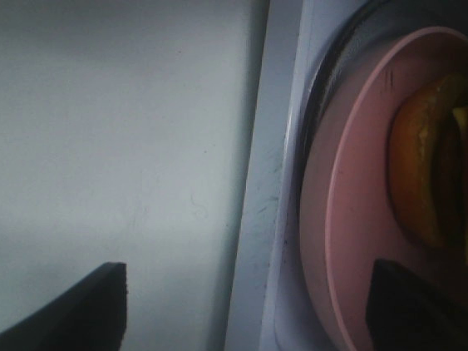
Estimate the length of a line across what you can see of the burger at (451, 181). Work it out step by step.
Real size ~ 10.5 cm
Edges: (451, 74), (451, 247)
Size in the image = 247 - 74 = 173 px
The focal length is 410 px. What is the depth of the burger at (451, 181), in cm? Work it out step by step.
Distance from the camera = focal length * real size / size in the image = 410 * 10.5 / 173 = 24.9 cm
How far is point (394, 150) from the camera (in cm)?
25.2
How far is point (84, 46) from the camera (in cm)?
18.4
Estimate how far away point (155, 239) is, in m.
0.21
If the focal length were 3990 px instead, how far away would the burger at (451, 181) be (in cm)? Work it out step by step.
Distance from the camera = focal length * real size / size in the image = 3990 * 10.5 / 173 = 242.2 cm
